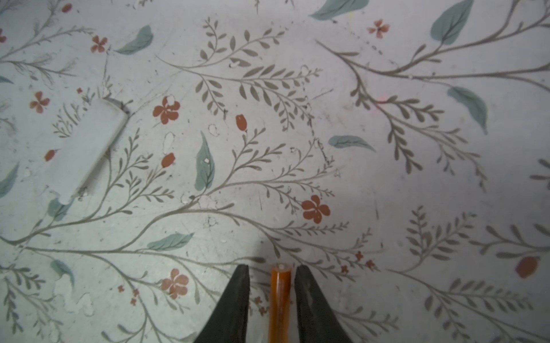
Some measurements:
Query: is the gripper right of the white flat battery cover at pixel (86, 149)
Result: yep
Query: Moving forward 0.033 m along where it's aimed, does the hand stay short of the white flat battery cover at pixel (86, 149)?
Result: yep
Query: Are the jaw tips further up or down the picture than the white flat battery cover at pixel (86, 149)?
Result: down
